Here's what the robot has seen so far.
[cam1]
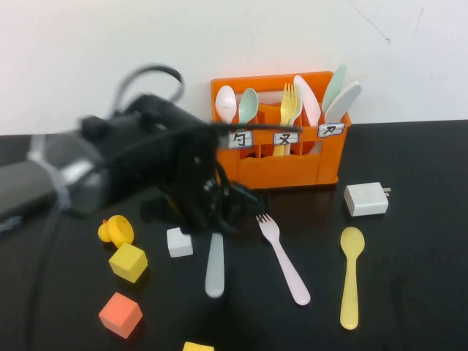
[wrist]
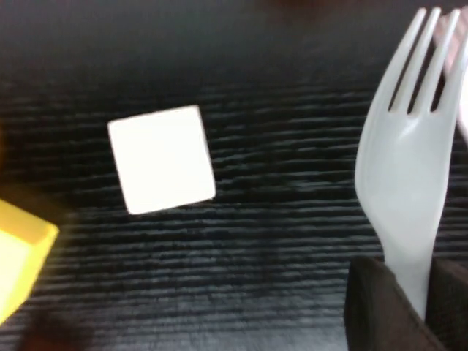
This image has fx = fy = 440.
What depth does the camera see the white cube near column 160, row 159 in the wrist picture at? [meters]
0.176 m
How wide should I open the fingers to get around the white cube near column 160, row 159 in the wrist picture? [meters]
0.037 m
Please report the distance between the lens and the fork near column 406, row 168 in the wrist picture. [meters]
0.121 m
